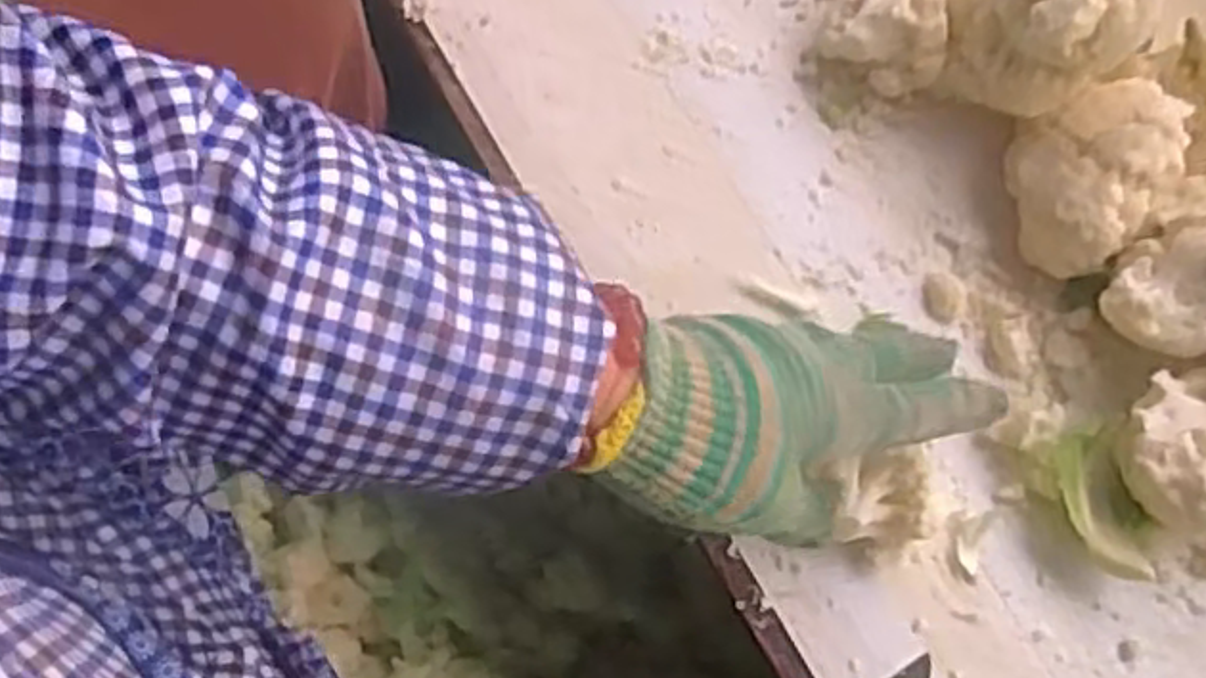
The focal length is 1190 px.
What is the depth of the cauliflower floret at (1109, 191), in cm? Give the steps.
Edges: (1098, 84), (1098, 273)
True span ~ 8.0 cm
Span in pixels = 273 - 84 = 189 px
Depth = focal length * true span / span in pixels = 1190 * 8.0 / 189 = 50.4 cm
